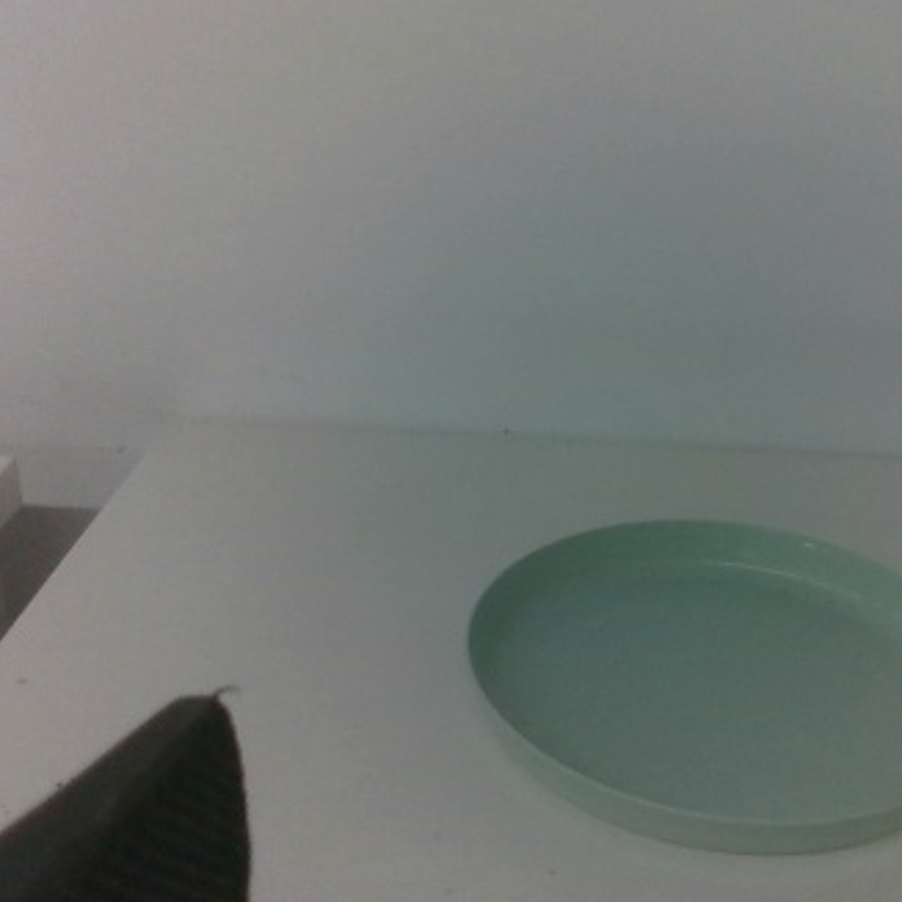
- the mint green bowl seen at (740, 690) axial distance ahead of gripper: 29.9 centimetres
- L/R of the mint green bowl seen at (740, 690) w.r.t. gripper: right
